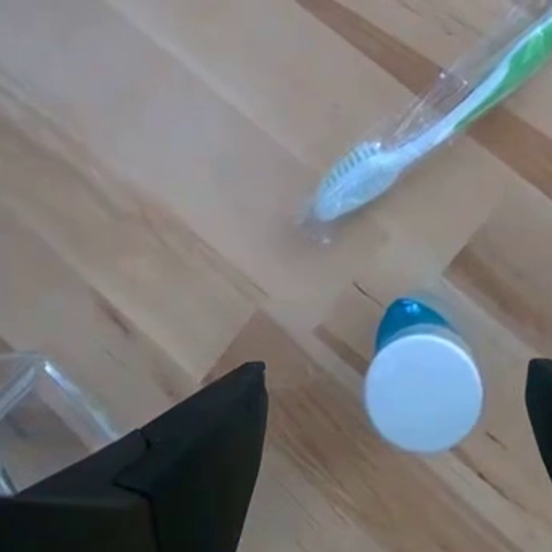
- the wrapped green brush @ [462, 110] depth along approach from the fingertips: 8.4 cm
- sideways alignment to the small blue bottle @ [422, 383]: right by 0.2 cm
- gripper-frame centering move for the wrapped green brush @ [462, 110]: right by 2.4 cm, up by 5.1 cm
